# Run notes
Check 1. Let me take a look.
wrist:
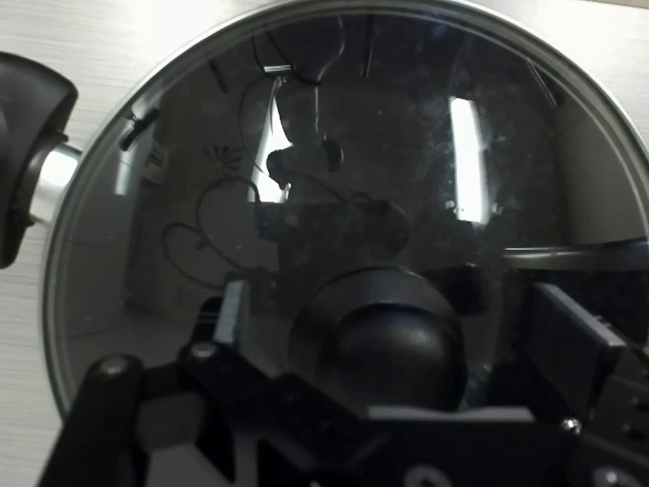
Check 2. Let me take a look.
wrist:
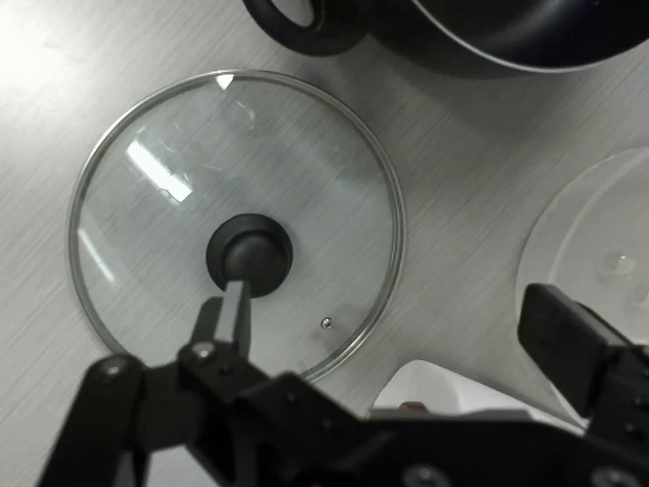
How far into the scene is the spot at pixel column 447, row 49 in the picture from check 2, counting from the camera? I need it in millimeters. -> 267 millimeters.
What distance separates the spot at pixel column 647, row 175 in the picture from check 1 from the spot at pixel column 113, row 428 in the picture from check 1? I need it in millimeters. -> 198 millimeters
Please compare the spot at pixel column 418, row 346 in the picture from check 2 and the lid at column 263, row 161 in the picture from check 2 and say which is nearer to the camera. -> The lid at column 263, row 161 in the picture from check 2 sits closer.
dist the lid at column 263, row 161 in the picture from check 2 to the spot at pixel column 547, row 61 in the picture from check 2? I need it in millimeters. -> Estimated: 195 millimeters.
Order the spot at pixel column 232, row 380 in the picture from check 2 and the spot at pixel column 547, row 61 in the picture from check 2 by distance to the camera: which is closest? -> The spot at pixel column 232, row 380 in the picture from check 2 is in front.
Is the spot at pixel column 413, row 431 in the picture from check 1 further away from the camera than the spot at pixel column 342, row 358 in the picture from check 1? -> No.
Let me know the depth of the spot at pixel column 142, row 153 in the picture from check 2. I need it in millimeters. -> I'd estimate 335 millimeters.
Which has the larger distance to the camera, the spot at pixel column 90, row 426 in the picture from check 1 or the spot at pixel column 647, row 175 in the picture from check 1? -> The spot at pixel column 647, row 175 in the picture from check 1, I'd say.
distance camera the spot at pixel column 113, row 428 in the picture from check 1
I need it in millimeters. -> The spot at pixel column 113, row 428 in the picture from check 1 sits about 88 millimeters away.
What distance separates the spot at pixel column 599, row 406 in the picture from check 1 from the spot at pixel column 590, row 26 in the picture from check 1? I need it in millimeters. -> Close to 267 millimeters.
